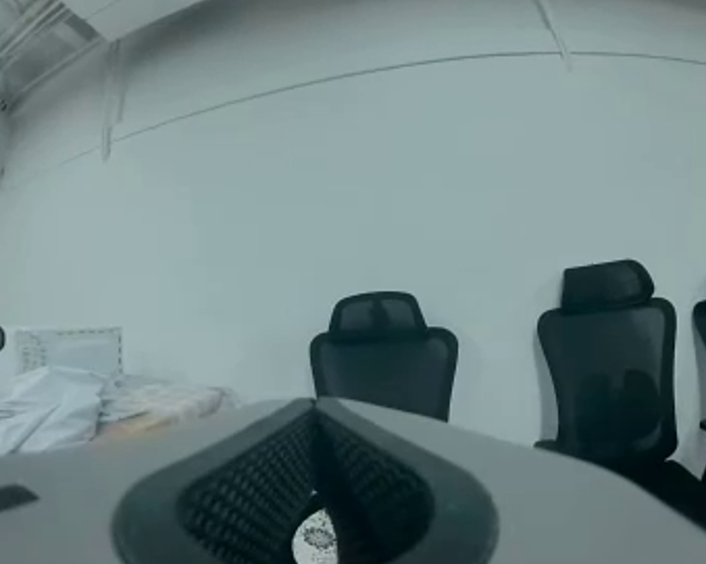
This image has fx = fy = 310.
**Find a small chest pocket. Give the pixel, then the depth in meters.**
Not in view

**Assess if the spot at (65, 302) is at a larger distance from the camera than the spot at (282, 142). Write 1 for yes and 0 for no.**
1

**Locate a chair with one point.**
(382, 348)

